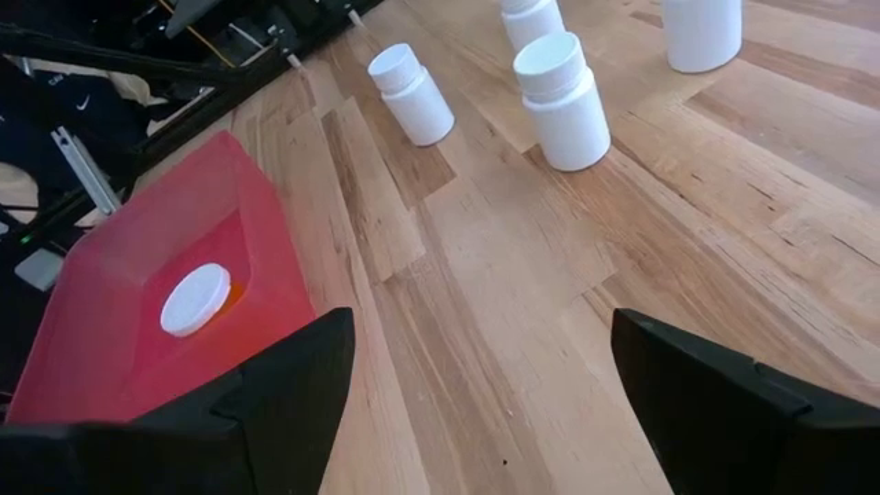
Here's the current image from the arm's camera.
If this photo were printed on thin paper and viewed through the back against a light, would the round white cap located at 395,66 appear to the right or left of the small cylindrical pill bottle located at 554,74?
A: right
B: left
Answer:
A
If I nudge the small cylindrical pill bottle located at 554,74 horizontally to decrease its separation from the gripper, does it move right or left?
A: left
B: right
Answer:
A
